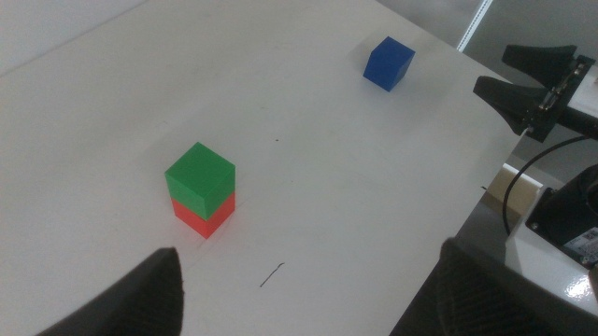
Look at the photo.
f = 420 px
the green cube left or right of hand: Left.
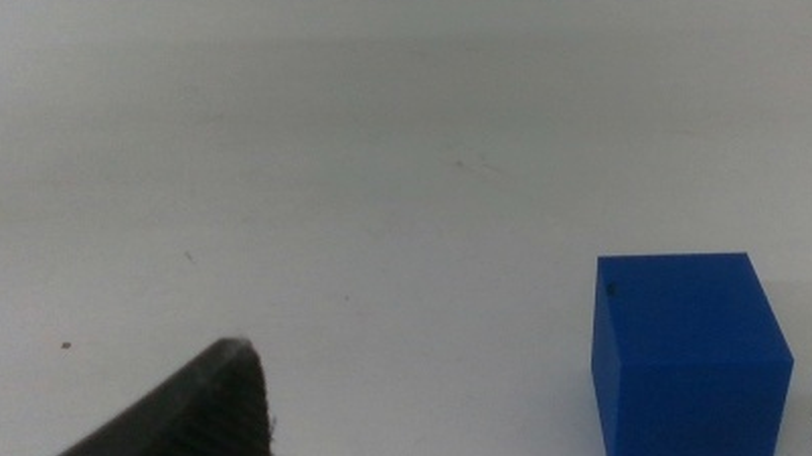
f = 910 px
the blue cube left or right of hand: Right.
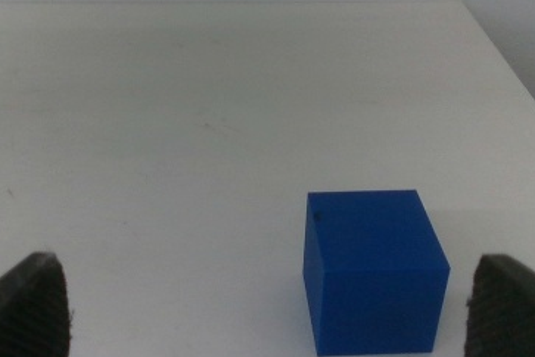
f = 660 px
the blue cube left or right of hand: Right.
